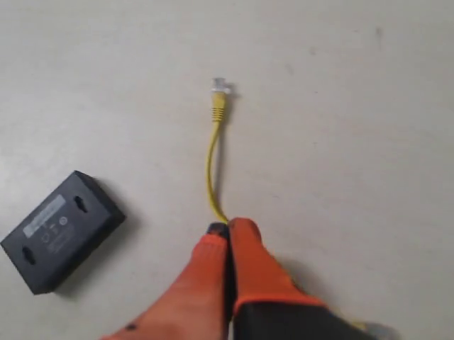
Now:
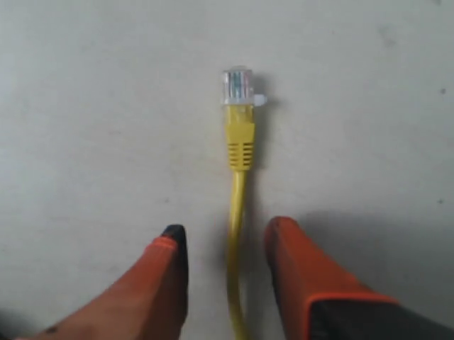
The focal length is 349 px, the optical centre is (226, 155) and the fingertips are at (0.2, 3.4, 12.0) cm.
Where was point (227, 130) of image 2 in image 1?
[212, 101]
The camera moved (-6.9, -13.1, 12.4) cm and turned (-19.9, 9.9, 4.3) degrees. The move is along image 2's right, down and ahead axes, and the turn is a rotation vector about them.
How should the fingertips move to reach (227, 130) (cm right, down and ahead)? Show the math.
In image 1: (212, 101)
Lens distortion: small
With the camera's turn undone = (212, 101) rotated by (19.9, -9.9, -4.3) degrees = (134, -36)
Disparity in y = -36 - 130 = -166 px
Pixels from centre = -36 - 155 = -191 px
Depth = (focal length × move down - pixels from centre × move ahead) / disparity = (349 × (-13.1) - (-191) × 12.4) / (-166) = (-4571.9 - (-2368.4)) / (-166) = -2203.5 / (-166) = 13.3 cm
Right of the camera = (x - centre x) × depth / focal length = (227 - 226) × 13.3 / 349 = 0.0 cm
Down from the camera = (y - centre y) × depth / focal length = (130 - 155) × 13.3 / 349 = -1.0 cm
From the fingertips = (right, down, depth) - fingertips = (0.0, -1.0, 13.3) - (0.2, 3.4, 12.0) = (-0.2, -4.4, 1.3) cm
Between the fingers? no
